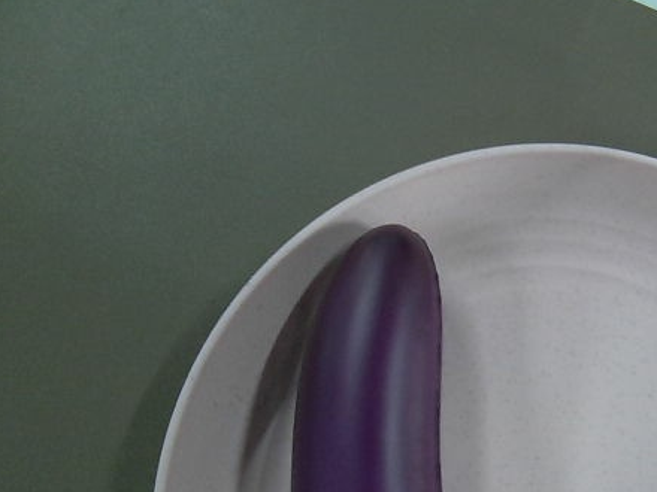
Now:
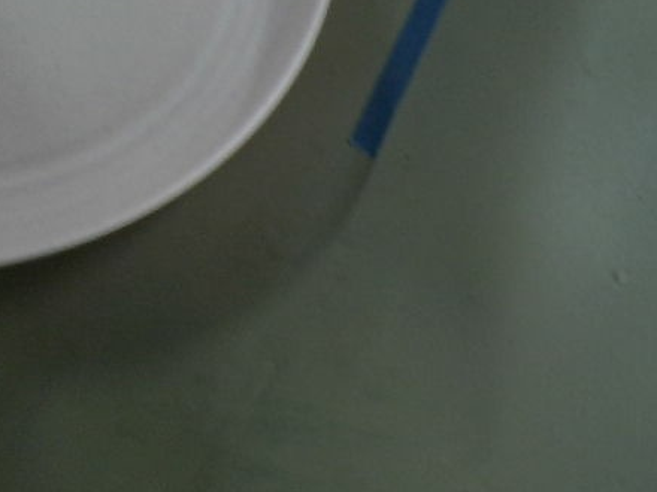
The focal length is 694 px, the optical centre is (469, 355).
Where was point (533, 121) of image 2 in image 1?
out of view
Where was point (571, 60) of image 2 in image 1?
out of view
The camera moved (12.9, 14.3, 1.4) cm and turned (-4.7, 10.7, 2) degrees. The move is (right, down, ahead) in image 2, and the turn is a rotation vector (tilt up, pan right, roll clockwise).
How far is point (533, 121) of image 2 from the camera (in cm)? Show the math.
Same point in image 1: out of view, so can't triangulate
Depth ≈ 25.0 cm
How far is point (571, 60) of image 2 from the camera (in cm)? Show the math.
Same point in image 1: out of view, so can't triangulate
Depth ≈ 25.6 cm
